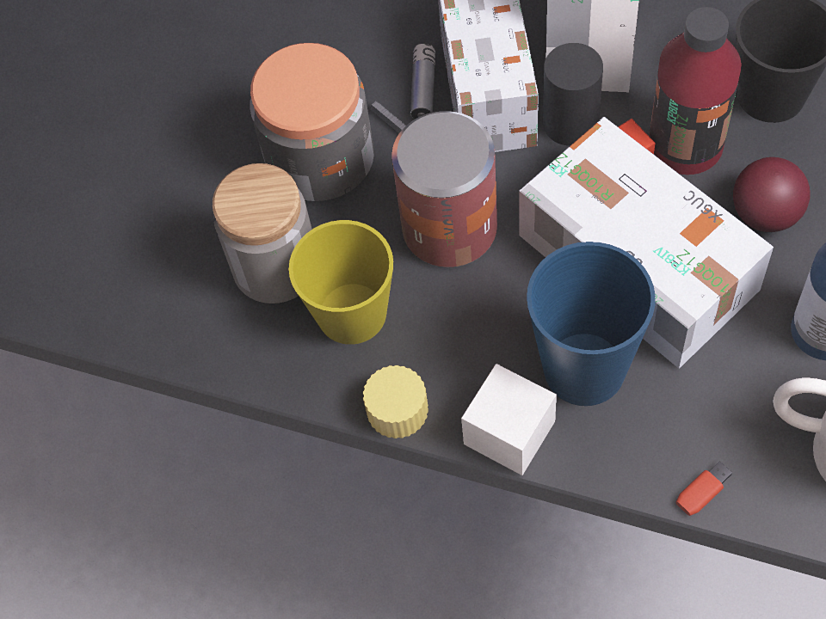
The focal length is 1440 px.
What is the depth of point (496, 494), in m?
1.864
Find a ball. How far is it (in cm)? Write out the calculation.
Location: (771, 194)
Edge pixels: (744, 221), (798, 167)
Size in the image = √((798 − 744)² + (221 − 167)²) = 76 px
Actual size ≈ 5.5 cm
Distance = focal length × actual size / size in the image = 1440 × 5.5 / 76 = 104.2 cm
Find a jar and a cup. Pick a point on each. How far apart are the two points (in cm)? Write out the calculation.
Jar: pixel (260, 229), depth ≈ 101.9 cm
Cup: pixel (343, 278), depth ≈ 110.1 cm
Offset across the image ≈ 6.5 cm
Depth offset = 110.1 − 101.9 = 8.2 cm
Total distance = √(offset across the image² + depth offset²) = √(6.5² + 8.2²) = 10.5 cm
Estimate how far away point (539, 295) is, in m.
0.994
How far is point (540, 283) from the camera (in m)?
0.989
